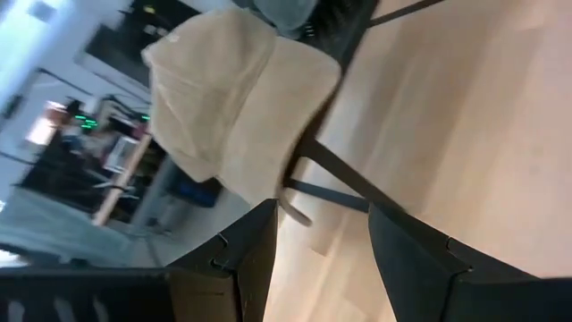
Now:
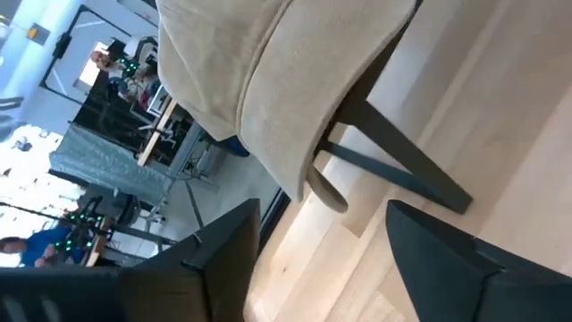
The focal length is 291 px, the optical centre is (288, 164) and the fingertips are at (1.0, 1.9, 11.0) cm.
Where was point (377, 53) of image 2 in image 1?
[318, 109]
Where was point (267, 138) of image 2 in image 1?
[247, 168]
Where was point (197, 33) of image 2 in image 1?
[189, 98]
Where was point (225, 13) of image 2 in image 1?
[211, 84]
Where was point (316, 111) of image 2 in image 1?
[283, 145]
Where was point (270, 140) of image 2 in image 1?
[249, 169]
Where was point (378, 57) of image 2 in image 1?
[320, 111]
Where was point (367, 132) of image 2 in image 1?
[322, 164]
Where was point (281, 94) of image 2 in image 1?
[256, 137]
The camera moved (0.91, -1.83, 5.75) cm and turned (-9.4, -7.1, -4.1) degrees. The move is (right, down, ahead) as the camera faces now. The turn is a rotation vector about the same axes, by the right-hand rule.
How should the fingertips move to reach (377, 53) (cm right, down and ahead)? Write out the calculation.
Same point in image 1: (318, 109)
Lens distortion: small, but the shift is too small to rely on once the turn is undone
Depth by eye ≈ 13.4 cm
Right of the camera = (x − centre x) × depth ÷ focal length = (377 − 288) × 13.4 ÷ 291 = 4.1 cm
Down from the camera = (y − centre y) × depth ÷ focal length = (53 − 164) × 13.4 ÷ 291 = -5.1 cm
From the fingertips = (right, down, depth) − fingertips = (4.1, -5.1, 13.4) − (1.0, 1.9, 11.0) = (3.1, -7.0, 2.4) cm
Between the fingers? no
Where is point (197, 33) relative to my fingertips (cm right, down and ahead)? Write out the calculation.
Same point in image 1: (189, 98)
Lens distortion: small
With the camera's turn undone = (189, 98) rotated by (9.4, 7.1, 4.1) degrees = (230, 43)
Disparity in x = 230 − 197 = 33 px
Pixels from centre = 230 − 288 = -58 px
Depth = (focal length × move right − pixels from centre × move ahead) ÷ disparity = (291 × 0.91 − (-58) × 5.75) ÷ 33 = (264.81 − (-333.5)) ÷ 33 = 598.31 ÷ 33 = 18.1 cm
Right of the camera = (x − centre x) × depth ÷ focal length = (197 − 288) × 18.1 ÷ 291 = -5.7 cm
Down from the camera = (y − centre y) × depth ÷ focal length = (33 − 164) × 18.1 ÷ 291 = -8.1 cm
From the fingertips = (right, down, depth) − fingertips = (-5.7, -8.1, 18.1) − (1.0, 1.9, 11.0) = (-6.7, -10.0, 7.1) cm
Between the fingers? no
